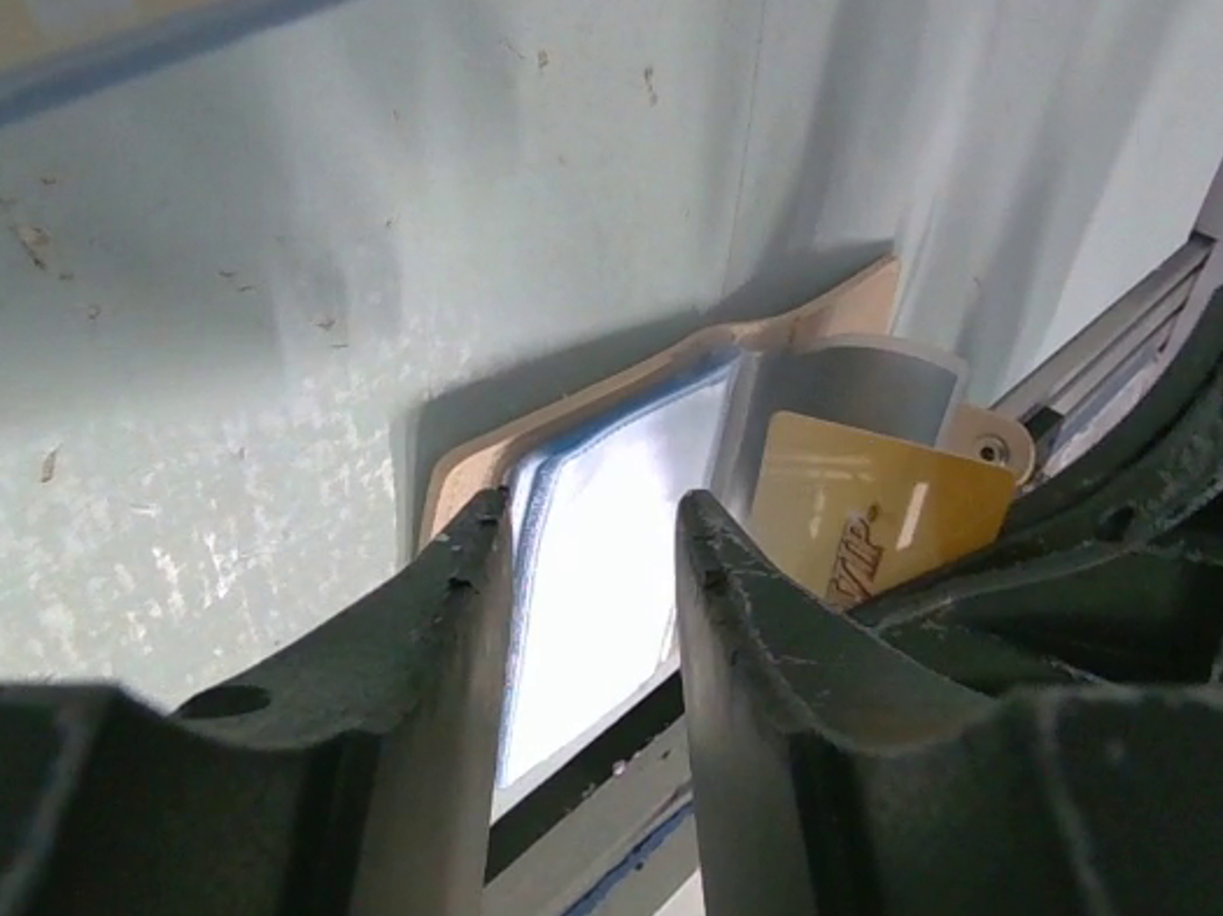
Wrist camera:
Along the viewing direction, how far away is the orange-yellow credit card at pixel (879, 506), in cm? 22.8 cm, roughly.
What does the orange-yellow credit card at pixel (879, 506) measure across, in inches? Roughly 2.0 in.
